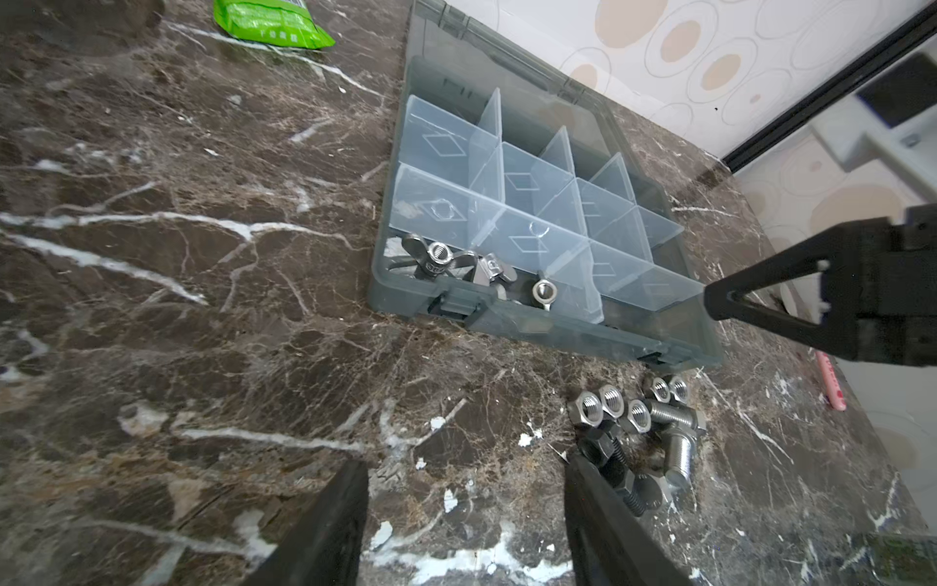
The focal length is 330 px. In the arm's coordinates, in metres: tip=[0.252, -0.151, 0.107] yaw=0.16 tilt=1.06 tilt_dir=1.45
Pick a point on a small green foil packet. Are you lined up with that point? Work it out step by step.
Small green foil packet: pixel (265, 21)
Where the gripper would land if lowered straight down: (376, 490)
Offset right in the image: about -0.129 m
Offset up in the image: about 0.294 m
Image right, in the arm's axes = (cos(yaw), sin(yaw)) = (cos(0.16), sin(0.16)) = (0.987, 0.159)
Image up, in the arm's axes = (-sin(yaw), cos(yaw)) = (-0.159, 0.987)
Move = offset right * image right + offset up * image up = -0.129 * (0.987, 0.159) + 0.294 * (-0.159, 0.987) = (-0.174, 0.270) m
New position = tip + move = (0.252, -0.151) + (-0.174, 0.270) = (0.078, 0.119) m
Length of the move = sqrt((-0.174)^2 + 0.270^2) = 0.321 m
Lined up (within 0.02 m)? 0.321 >= 0.02, so no
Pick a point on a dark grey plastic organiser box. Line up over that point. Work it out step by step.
Dark grey plastic organiser box: pixel (463, 62)
Where the gripper would land if lowered straight down: (376, 490)
Offset right in the image: about 0.048 m
Offset up in the image: about 0.412 m
Image right, in the arm's axes = (cos(yaw), sin(yaw)) = (cos(0.16), sin(0.16)) = (0.987, 0.159)
Image up, in the arm's axes = (-sin(yaw), cos(yaw)) = (-0.159, 0.987)
Move = offset right * image right + offset up * image up = 0.048 * (0.987, 0.159) + 0.412 * (-0.159, 0.987) = (-0.018, 0.414) m
New position = tip + move = (0.252, -0.151) + (-0.018, 0.414) = (0.234, 0.263) m
Length of the move = sqrt((-0.018)^2 + 0.414^2) = 0.414 m
Lined up to begin with (within 0.02 m)? 0.414 >= 0.02, so no
